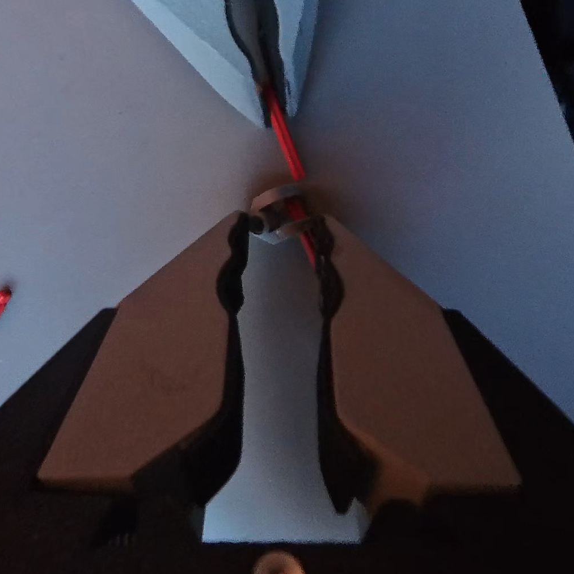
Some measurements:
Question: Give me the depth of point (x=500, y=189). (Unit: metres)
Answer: Roughly 0.151 metres.

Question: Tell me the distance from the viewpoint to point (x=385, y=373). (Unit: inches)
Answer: Roughly 3.2 inches.

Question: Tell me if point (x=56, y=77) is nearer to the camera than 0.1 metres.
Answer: No.

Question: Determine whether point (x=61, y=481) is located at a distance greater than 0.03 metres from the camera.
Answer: Yes.

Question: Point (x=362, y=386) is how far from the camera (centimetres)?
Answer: Roughly 7.9 centimetres.

